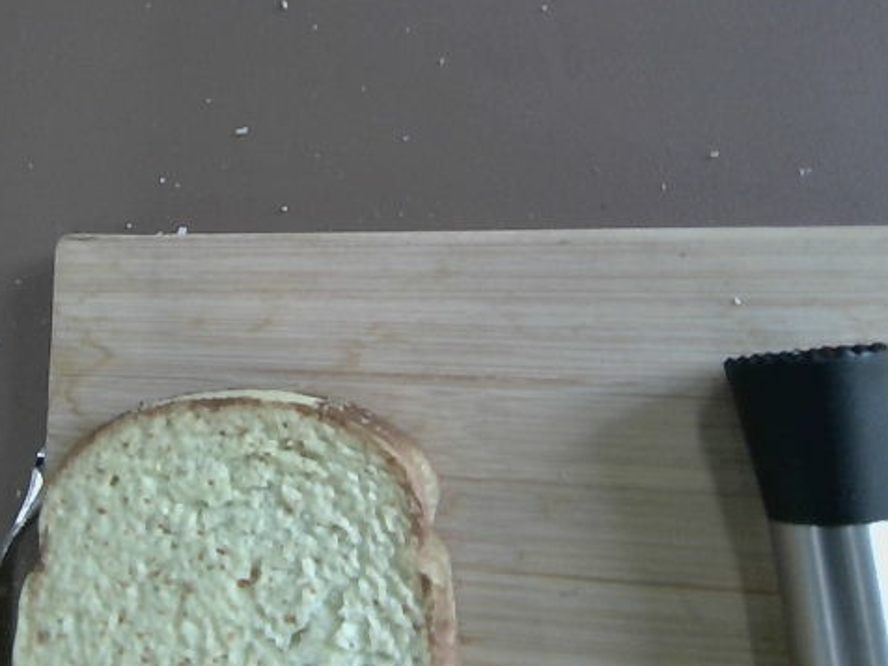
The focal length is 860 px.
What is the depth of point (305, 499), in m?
0.222
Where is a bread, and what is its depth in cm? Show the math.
Position in the image: (245, 566)
Opposite edges: (41, 557), (446, 557)
Apparent size = 446 − 41 = 405 px
Actual size ≈ 10.9 cm
Depth = focal length × actual size ÷ apparent size = 860 × 10.9 ÷ 405 = 23.1 cm
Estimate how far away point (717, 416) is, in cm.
22.1
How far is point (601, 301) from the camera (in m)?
0.230
